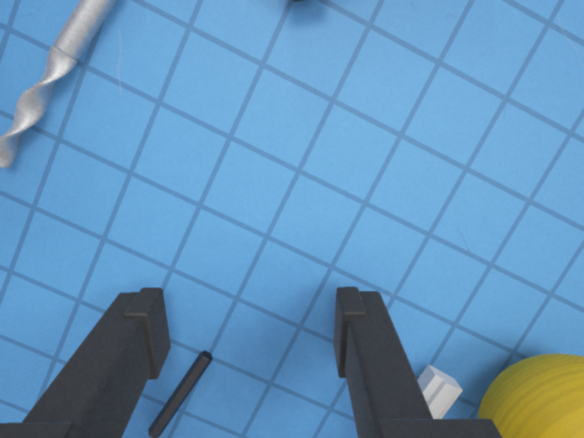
Q1. What's the depth to the surface at [259, 193]?
A1. roughly 12.9 cm

Q2. Distance from the surface at [422, 140] to the surface at [157, 2]?
A2. roughly 9.5 cm

Q3. Guess how far the surface at [500, 225] is from the lens.
A3. roughly 13.1 cm

Q4. Work out how far the surface at [340, 211] is from the camera's viewpoint.
A4. roughly 13.0 cm

Q5. Let me know whether the surface at [157, 2] is farther from the camera than 5.2 cm. (Y/N)
A5. Y

Q6. Find the depth of the surface at [309, 9].
A6. roughly 11.8 cm

Q7. What's the z-distance of the surface at [434, 213] from the camera?
A7. roughly 13.0 cm

Q8. I need the actual distance from the surface at [309, 9] to the surface at [434, 213], not the on-screen one.
A8. roughly 7.9 cm

